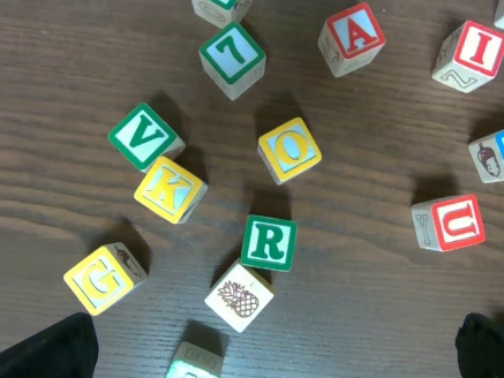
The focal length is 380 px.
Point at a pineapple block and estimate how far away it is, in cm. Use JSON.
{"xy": [241, 294], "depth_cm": 21.8}
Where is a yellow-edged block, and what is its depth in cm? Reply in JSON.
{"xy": [290, 152], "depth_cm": 22.4}
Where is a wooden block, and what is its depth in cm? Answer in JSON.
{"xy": [107, 273], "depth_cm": 21.4}
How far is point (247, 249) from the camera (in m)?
0.22
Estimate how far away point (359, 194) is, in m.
0.26
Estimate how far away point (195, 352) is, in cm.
23.5
